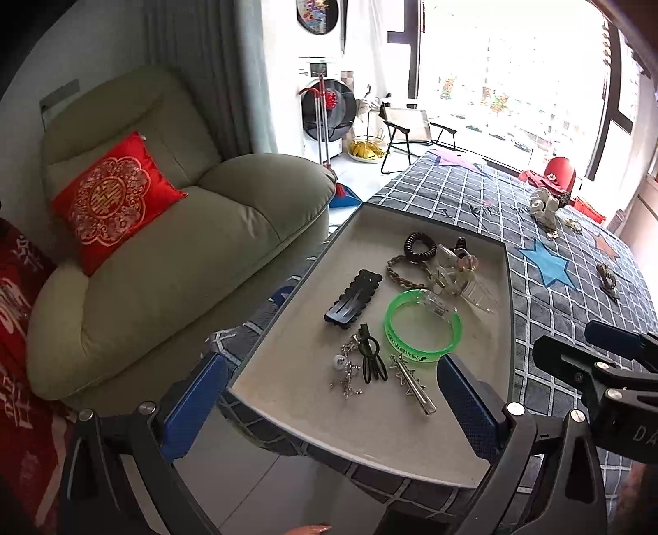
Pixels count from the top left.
**Question:** how far is pixel x=170, y=454 from pixel x=444, y=101 in real life
[a] 1137 mm
[b] 2472 mm
**Answer:** [b] 2472 mm

**Question:** how far is pixel x=146, y=309 from pixel x=459, y=325 in real life
[a] 178 mm
[b] 538 mm
[c] 309 mm
**Answer:** [b] 538 mm

**Question:** how far is pixel x=522, y=293 from pixel x=280, y=273 in real life
[a] 517 mm
[b] 1964 mm
[c] 3829 mm
[d] 1007 mm
**Answer:** [a] 517 mm

**Question:** Which lies at a shorter distance from the camera: pixel x=280, y=273 or pixel x=211, y=272?
[a] pixel x=280, y=273
[b] pixel x=211, y=272
**Answer:** [b] pixel x=211, y=272

**Question:** Is the separation between pixel x=522, y=293 and the camera under 100 mm?
[a] Yes
[b] No
**Answer:** [b] No

**Question:** Tell me if pixel x=444, y=101 is nearer to the camera than 880 mm.
[a] Yes
[b] No
**Answer:** [b] No

